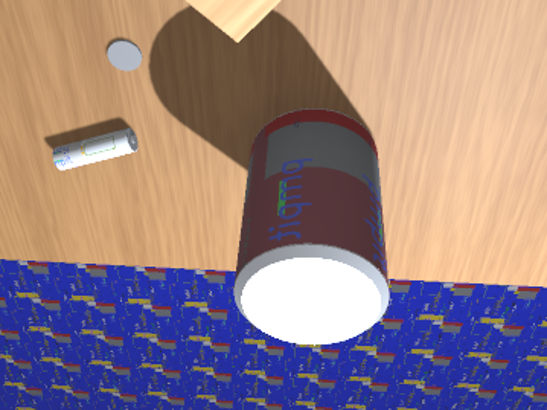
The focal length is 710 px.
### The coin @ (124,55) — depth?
Approx. 37.2 centimeters.

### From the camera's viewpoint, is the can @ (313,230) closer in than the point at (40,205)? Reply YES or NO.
YES.

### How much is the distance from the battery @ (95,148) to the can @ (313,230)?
Approx. 15.4 centimeters.

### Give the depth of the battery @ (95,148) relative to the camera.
Approx. 40.4 centimeters.

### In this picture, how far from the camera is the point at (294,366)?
Approx. 217.3 centimeters.

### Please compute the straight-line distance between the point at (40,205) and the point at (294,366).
Approx. 179.9 centimeters.

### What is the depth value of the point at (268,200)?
Approx. 34.5 centimeters.

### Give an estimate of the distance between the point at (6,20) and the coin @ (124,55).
Approx. 6.3 centimeters.

